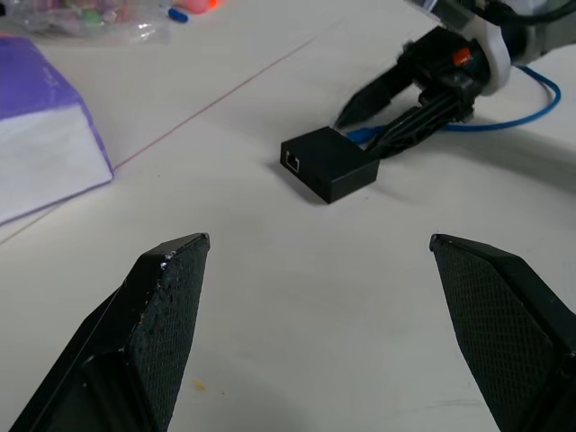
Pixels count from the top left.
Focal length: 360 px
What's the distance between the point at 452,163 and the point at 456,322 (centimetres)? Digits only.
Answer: 20.7
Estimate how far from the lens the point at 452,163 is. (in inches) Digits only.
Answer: 10.5
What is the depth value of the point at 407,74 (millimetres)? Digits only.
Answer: 284
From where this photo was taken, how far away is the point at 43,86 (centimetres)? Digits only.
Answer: 21.3
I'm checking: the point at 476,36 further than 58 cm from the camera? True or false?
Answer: False
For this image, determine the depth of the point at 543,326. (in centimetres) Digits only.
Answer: 6.0
